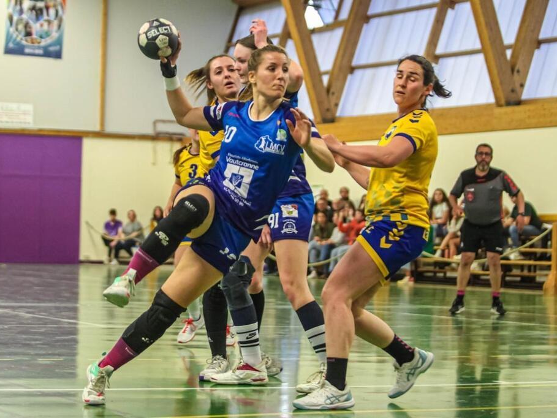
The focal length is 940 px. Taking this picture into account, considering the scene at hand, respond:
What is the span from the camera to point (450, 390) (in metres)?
5.25

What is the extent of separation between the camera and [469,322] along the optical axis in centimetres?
1009

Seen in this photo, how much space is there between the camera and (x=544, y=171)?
755 inches

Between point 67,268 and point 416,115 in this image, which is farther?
point 67,268

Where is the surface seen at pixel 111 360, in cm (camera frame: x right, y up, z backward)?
(-79, -72, -447)

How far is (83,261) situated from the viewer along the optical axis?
93.3ft

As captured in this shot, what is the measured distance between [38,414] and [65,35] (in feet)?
82.9

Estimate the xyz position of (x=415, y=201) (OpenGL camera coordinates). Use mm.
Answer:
(711, 37, -4914)

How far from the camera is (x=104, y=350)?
6489 mm

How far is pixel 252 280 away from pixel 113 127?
23307 mm

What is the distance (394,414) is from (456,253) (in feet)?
48.1

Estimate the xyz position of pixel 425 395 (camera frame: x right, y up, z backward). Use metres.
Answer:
(0.80, -1.01, -5.12)

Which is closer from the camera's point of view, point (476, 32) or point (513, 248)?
point (513, 248)

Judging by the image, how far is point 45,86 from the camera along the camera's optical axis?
27.7 meters

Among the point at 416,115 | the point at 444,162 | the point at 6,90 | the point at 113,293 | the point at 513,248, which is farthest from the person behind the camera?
the point at 6,90

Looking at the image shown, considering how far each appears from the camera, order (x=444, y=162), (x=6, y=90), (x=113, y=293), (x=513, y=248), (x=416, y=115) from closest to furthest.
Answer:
(x=113, y=293) → (x=416, y=115) → (x=513, y=248) → (x=444, y=162) → (x=6, y=90)

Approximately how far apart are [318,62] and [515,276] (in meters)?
11.0

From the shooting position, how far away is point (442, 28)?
22.9 metres

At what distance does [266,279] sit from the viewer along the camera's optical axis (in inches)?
764

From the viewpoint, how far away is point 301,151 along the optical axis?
4.98m

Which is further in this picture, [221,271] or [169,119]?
[169,119]

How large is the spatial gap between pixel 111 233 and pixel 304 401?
79.1 feet

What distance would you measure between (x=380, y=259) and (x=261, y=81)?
3.56 ft
